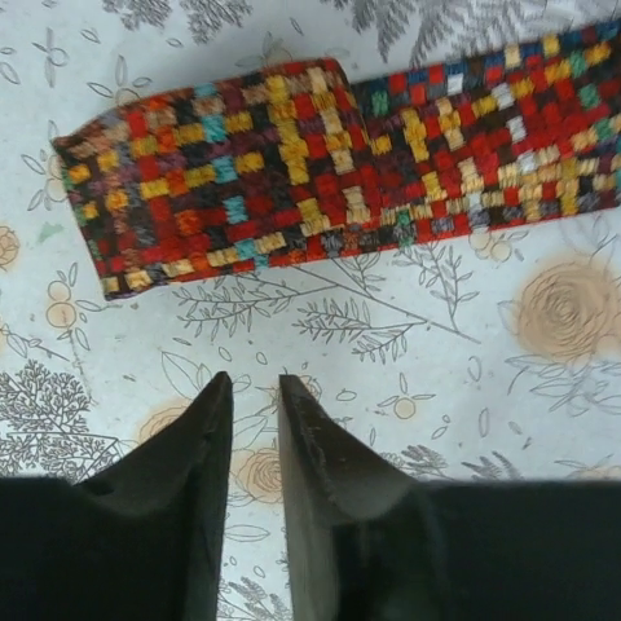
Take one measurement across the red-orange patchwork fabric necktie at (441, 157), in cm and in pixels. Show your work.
Actual size: about 6.3 cm
Edges: (426, 68), (455, 234)
Size in pixels = sqrt((455 - 426)^2 + (234 - 68)^2) = 169 px
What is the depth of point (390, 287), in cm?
23.0
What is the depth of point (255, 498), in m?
0.250
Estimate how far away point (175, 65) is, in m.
0.216
